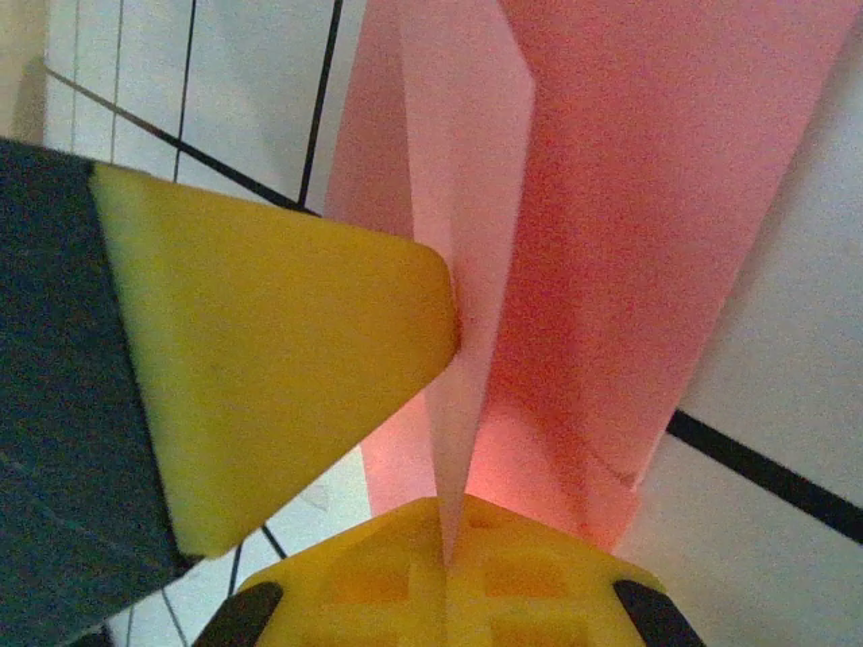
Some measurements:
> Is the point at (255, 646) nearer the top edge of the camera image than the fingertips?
no
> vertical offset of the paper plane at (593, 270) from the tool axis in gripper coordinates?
0.044 m up
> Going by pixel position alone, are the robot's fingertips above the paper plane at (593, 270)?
no
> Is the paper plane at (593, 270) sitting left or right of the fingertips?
right
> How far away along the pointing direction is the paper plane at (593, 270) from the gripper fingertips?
around 0.010 m
